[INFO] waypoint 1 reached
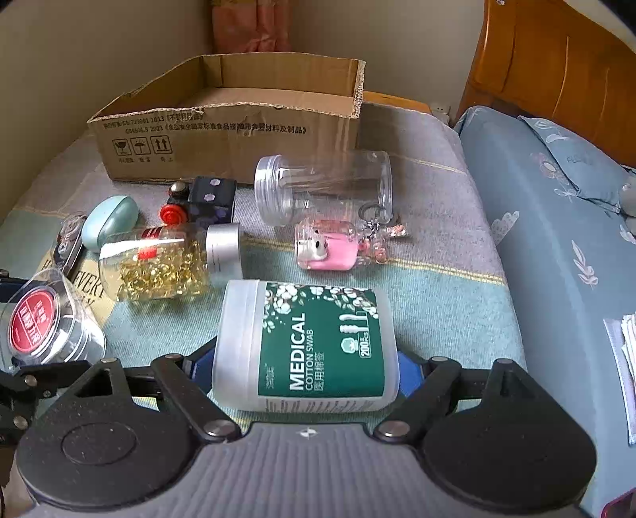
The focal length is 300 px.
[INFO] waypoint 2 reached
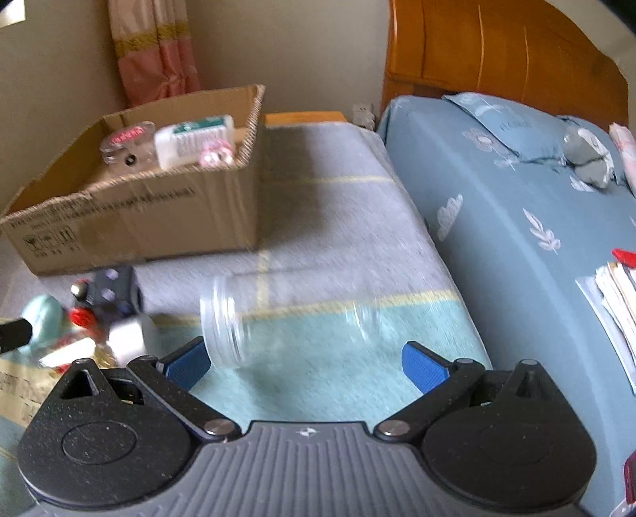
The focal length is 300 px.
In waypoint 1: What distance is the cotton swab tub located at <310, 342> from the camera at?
I'd say 4.5 inches.
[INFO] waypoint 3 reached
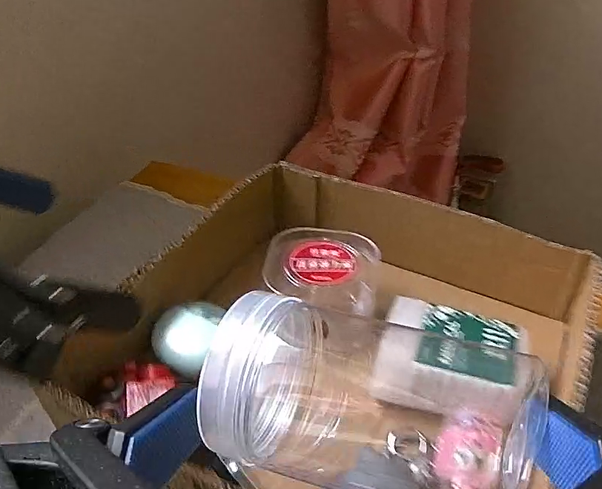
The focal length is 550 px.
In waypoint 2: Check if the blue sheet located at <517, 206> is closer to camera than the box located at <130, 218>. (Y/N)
N
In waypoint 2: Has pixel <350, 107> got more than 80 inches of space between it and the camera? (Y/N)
N
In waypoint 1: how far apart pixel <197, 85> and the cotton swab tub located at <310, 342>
It comes to 17.2 inches.
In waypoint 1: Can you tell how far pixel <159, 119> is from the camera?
Around 7.7 inches.
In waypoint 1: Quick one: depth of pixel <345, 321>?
About 4.8 inches from the camera.
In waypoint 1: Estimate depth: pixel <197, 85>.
Maybe 14.3 inches.
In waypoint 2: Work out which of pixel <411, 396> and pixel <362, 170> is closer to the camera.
Looks like pixel <411, 396>.
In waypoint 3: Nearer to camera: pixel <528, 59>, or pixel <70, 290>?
Pixel <70, 290> is closer to the camera.
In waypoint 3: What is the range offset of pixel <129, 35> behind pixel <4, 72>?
4.8 inches.
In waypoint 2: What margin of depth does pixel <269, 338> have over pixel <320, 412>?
Approximately 1.2 inches.
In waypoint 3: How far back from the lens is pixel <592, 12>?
Roughly 34.8 inches from the viewpoint.
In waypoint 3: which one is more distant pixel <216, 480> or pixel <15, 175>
My answer is pixel <15, 175>.
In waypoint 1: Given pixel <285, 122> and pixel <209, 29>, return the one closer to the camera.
Pixel <285, 122> is the nearer one.
